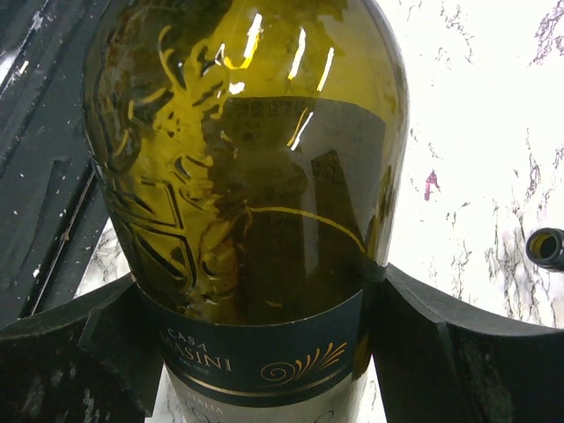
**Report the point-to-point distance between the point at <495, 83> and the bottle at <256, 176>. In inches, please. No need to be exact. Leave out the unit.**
13

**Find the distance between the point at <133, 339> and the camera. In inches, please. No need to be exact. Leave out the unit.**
4

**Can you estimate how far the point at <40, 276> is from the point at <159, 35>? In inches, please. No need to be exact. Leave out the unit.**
8

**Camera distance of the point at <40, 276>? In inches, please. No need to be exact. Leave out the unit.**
8

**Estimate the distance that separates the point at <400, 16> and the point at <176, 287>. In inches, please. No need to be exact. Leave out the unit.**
12

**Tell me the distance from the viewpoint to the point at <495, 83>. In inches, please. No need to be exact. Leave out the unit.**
12

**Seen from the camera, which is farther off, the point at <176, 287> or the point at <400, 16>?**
point at <400, 16>

